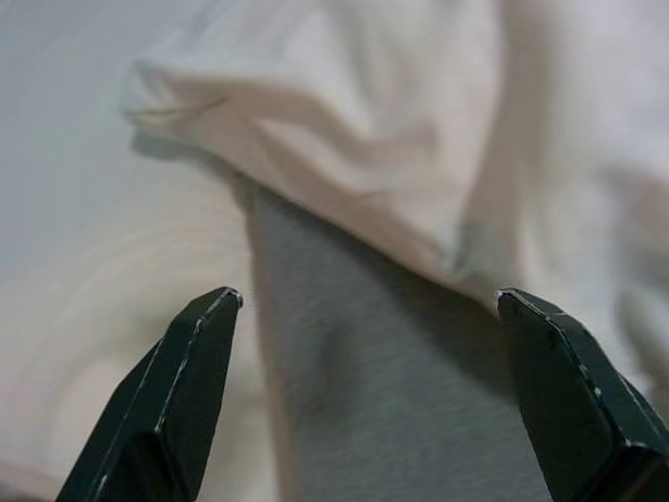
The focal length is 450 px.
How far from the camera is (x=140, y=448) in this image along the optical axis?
0.068 m

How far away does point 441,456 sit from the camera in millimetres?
201

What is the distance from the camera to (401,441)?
210 millimetres

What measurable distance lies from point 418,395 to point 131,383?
0.165 meters

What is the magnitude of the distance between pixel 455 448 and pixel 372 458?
4.0cm

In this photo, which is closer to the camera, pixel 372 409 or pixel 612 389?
pixel 612 389

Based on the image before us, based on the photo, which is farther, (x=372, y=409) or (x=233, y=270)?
(x=233, y=270)

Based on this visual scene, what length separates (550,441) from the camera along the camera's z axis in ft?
0.276

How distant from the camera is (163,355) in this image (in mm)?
80

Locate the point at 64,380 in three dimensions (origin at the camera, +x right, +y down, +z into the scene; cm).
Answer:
(-17.6, 8.5, 29.2)

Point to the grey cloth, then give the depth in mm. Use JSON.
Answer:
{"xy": [357, 355], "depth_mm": 235}

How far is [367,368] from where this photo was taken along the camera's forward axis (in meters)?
0.230

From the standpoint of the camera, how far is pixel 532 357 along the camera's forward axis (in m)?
0.093

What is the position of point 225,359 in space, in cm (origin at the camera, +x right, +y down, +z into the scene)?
(-2.5, 2.5, 10.4)

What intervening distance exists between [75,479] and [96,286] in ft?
0.964

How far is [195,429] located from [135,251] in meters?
0.287

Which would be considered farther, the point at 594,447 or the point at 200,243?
the point at 200,243

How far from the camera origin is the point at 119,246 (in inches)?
13.32
